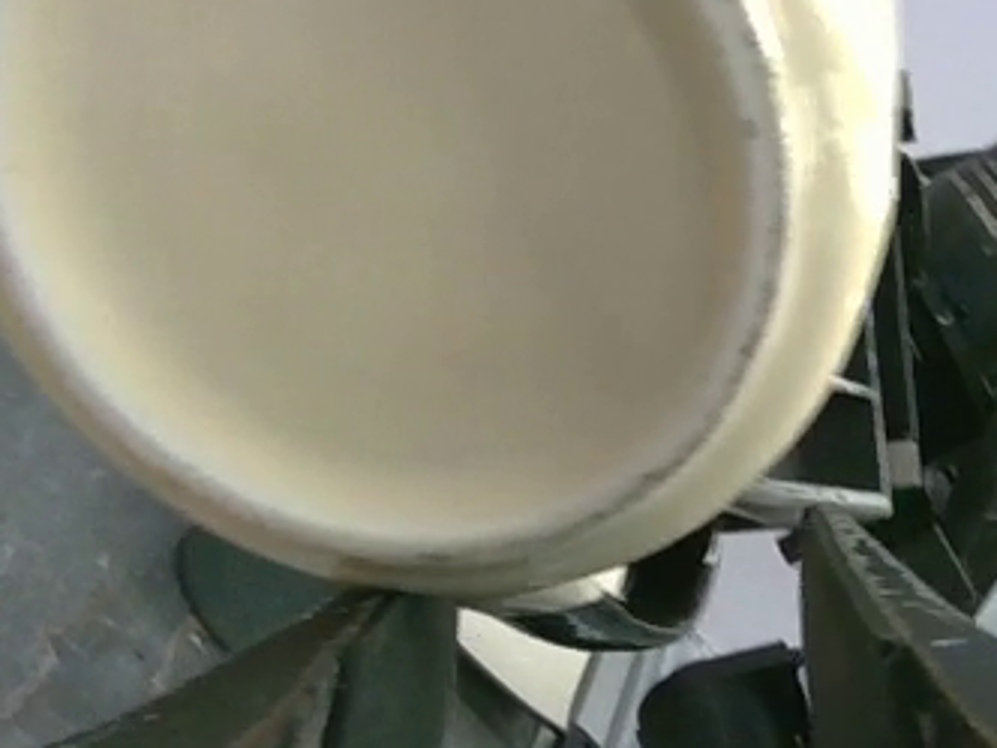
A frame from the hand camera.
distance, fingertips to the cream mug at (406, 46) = 7cm
